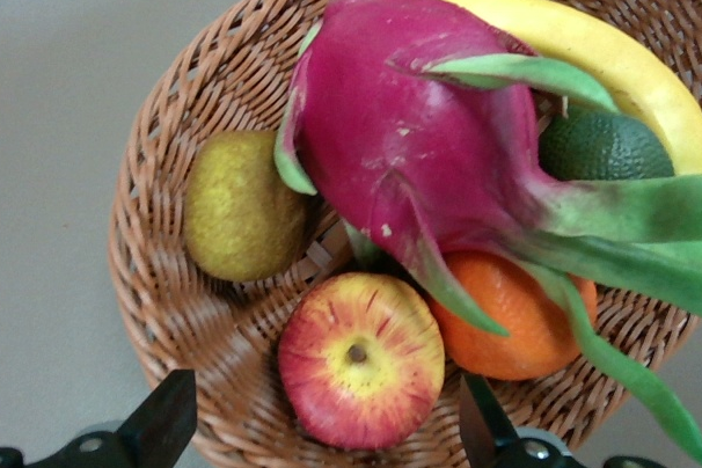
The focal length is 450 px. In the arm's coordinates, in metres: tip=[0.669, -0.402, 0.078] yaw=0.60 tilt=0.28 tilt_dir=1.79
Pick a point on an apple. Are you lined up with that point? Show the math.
Apple: at (362, 360)
Spot straight below the gripper: (328, 397)
Error right in the image ≈ 0.013 m
Error up in the image ≈ 0.013 m
Image right, in the arm's axes = (cos(yaw), sin(yaw)) = (cos(0.60), sin(0.60)) = (0.825, 0.565)
Image up, in the arm's axes = (-sin(yaw), cos(yaw)) = (-0.565, 0.825)
Move = error right × image right + error up × image up = 0.013 × (0.825, 0.565) + 0.013 × (-0.565, 0.825) = (0.003, 0.018) m
Goal = tip + move = (0.669, -0.402) + (0.003, 0.018) = (0.672, -0.384) m
Distance to move = √(0.003² + 0.018²) = 0.018 m
Lined up (within 0.02 m)? 0.018 < 0.02, so yes
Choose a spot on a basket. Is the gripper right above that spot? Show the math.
Basket: at (205, 323)
Spot straight below the gripper: (328, 397)
Error right in the image ≈ -0.053 m
Error up in the image ≈ 0.027 m
Image right, in the arm's axes = (cos(yaw), sin(yaw)) = (cos(0.60), sin(0.60)) = (0.825, 0.565)
Image up, in the arm's axes = (-sin(yaw), cos(yaw)) = (-0.565, 0.825)
Move = error right × image right + error up × image up = -0.053 × (0.825, 0.565) + 0.027 × (-0.565, 0.825) = (-0.059, -0.008) m
Goal = tip + move = (0.669, -0.402) + (-0.059, -0.008) = (0.610, -0.410) m
Distance to move = √((-0.059)² + (-0.008)²) = 0.060 m
Lined up (within 0.02 m)? 0.060 ≥ 0.02, so no
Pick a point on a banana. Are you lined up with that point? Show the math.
Banana: at (648, 92)
Spot straight below the gripper: (328, 397)
Error right in the image ≈ 0.164 m
Error up in the image ≈ 0.139 m
Image right, in the arm's axes = (cos(yaw), sin(yaw)) = (cos(0.60), sin(0.60)) = (0.825, 0.565)
Image up, in the arm's axes = (-sin(yaw), cos(yaw)) = (-0.565, 0.825)
Move = error right × image right + error up × image up = 0.164 × (0.825, 0.565) + 0.139 × (-0.565, 0.825) = (0.057, 0.207) m
Goal = tip + move = (0.669, -0.402) + (0.057, 0.207) = (0.726, -0.195) m
Distance to move = √(0.057² + 0.207²) = 0.215 m
Lined up (within 0.02 m)? 0.215 ≥ 0.02, so no
